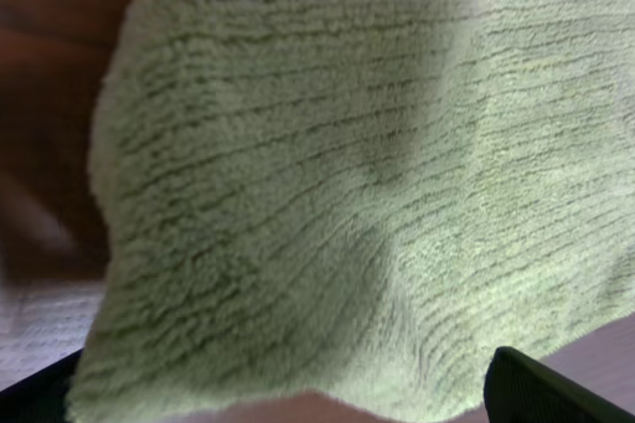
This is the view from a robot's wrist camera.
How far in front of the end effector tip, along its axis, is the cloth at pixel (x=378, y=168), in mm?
Something like 59 mm.
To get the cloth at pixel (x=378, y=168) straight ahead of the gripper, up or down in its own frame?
Shift up.
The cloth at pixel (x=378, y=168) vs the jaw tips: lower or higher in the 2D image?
The cloth at pixel (x=378, y=168) is higher in the 2D image.
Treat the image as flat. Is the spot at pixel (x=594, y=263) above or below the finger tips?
In the image, the spot at pixel (x=594, y=263) is above the finger tips.
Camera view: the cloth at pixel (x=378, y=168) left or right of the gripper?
Right, as far as I can tell.
